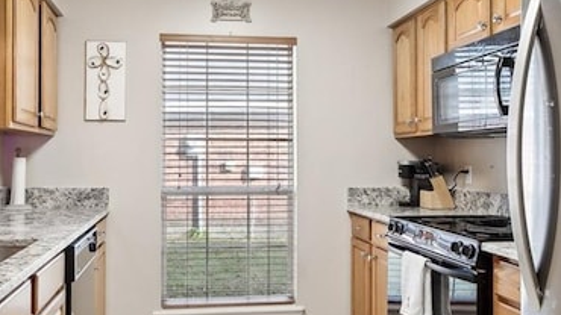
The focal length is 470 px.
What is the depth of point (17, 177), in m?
2.990
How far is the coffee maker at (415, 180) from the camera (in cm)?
324.0
